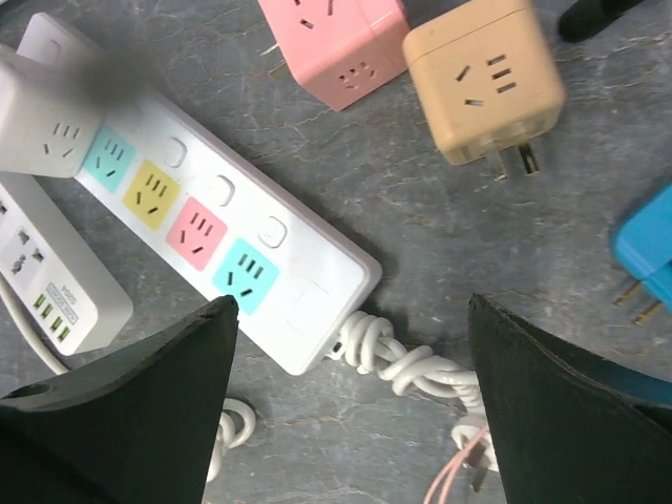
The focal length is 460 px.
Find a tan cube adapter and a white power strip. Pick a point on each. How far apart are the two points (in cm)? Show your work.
Tan cube adapter: pixel (477, 53), depth ≈ 19.2 cm
White power strip: pixel (78, 303), depth ≈ 30.4 cm
Gap in the image plane ≈ 26.7 cm
Depth gap = 30.4 - 19.2 = 11.2 cm
Distance = √(gap in the image plane² + depth gap²) = √(26.7² + 11.2²) = 29.0 cm
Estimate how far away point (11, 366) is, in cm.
37.1
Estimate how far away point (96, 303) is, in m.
0.302
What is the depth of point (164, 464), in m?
0.094
